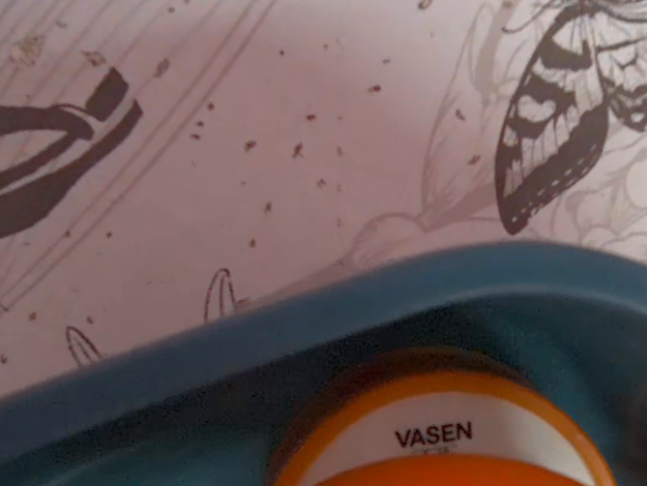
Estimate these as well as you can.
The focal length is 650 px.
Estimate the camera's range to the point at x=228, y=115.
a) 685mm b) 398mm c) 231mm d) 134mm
d
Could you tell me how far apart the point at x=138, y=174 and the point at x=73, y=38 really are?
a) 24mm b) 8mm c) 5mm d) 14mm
a
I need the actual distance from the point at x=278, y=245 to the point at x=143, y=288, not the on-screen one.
26mm
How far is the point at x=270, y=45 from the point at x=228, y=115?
15mm
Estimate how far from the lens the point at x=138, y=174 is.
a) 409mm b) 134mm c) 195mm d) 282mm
b
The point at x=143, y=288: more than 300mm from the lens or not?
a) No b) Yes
a
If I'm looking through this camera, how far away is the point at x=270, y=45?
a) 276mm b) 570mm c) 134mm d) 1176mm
c
